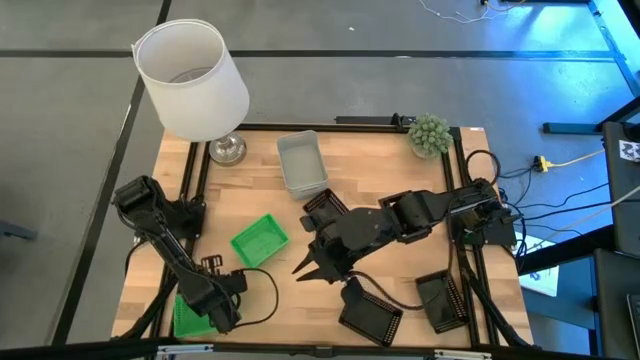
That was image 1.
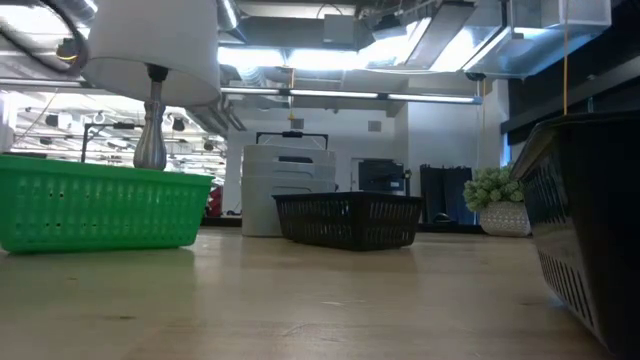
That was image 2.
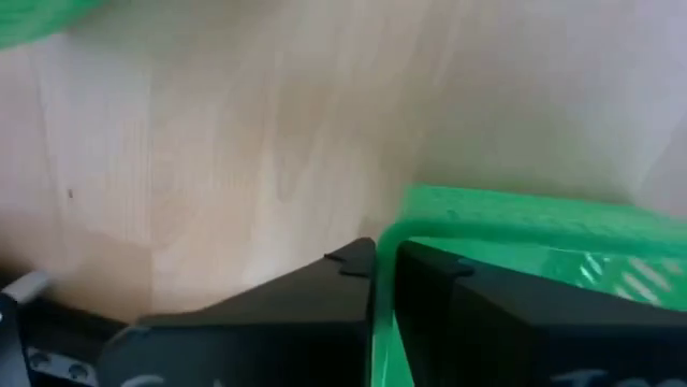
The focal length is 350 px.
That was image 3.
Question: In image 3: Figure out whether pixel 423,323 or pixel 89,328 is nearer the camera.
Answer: Pixel 423,323

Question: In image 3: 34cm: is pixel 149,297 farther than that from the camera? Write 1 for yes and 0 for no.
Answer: 0

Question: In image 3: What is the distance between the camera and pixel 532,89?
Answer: ~11cm

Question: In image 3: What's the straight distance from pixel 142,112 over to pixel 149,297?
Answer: ~12cm

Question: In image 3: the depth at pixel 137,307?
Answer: ~22cm

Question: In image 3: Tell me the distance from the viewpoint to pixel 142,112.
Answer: ~16cm

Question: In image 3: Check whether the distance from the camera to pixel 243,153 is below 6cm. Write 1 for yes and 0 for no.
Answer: 0

